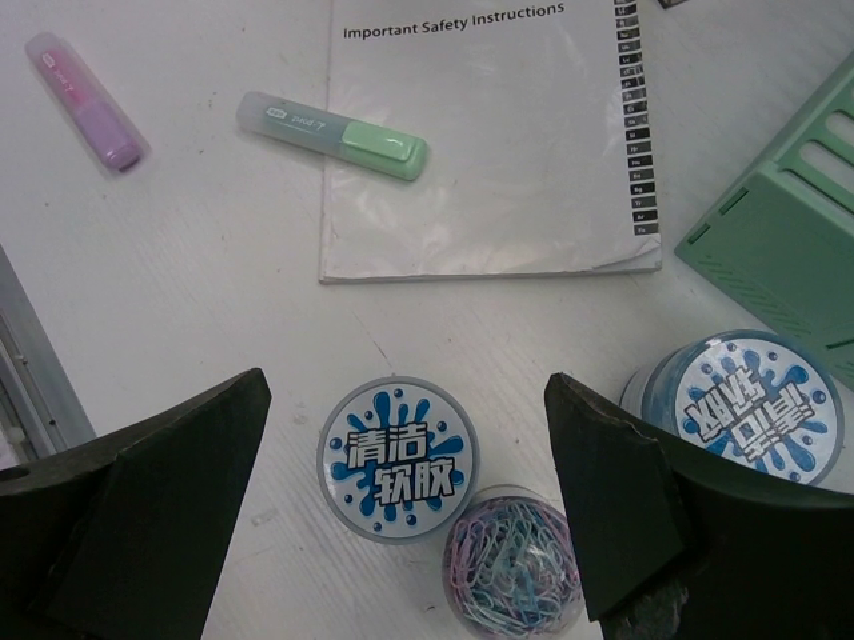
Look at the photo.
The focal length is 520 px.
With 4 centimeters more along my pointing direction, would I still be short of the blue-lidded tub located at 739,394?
no
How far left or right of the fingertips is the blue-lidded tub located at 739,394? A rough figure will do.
For the blue-lidded tub located at 739,394: 12 centimeters right.
